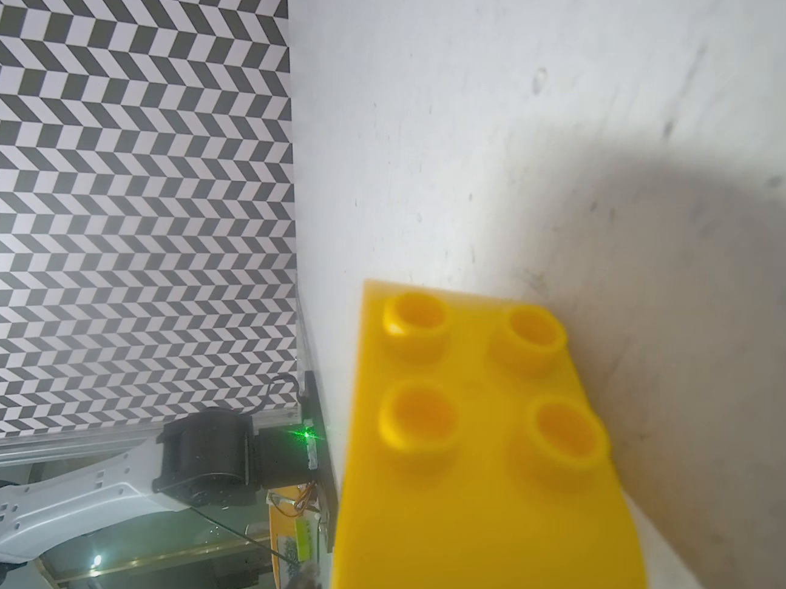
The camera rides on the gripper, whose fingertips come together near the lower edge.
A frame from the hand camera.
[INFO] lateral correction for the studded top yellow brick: right
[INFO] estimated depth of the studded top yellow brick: 4.7 centimeters
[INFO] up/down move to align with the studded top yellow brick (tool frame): up 4.4 centimeters
